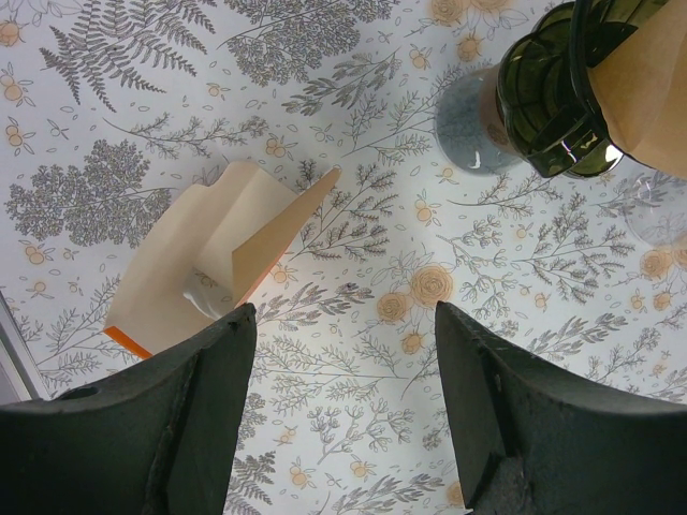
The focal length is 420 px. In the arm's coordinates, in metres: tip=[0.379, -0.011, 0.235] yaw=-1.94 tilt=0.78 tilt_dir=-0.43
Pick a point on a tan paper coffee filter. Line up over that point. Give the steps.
Tan paper coffee filter: pixel (640, 81)
Spot straight below the gripper: (330, 259)
Error right in the image ≈ 0.103 m
Error up in the image ≈ 0.082 m
Image right, in the arm's axes = (cos(yaw), sin(yaw)) = (cos(-1.94), sin(-1.94)) = (-0.361, -0.933)
Image up, in the arm's axes = (-sin(yaw), cos(yaw)) = (0.933, -0.361)
Move = error right · image right + error up · image up = 0.103 · (-0.361, -0.933) + 0.082 · (0.933, -0.361) = (0.039, -0.126) m
Goal = tip + move = (0.379, -0.011) + (0.039, -0.126) = (0.418, -0.137) m
Length of the move = √(0.039² + (-0.126)²) = 0.132 m
Lined up before moving (within 0.02 m)? 0.132 ≥ 0.02, so no
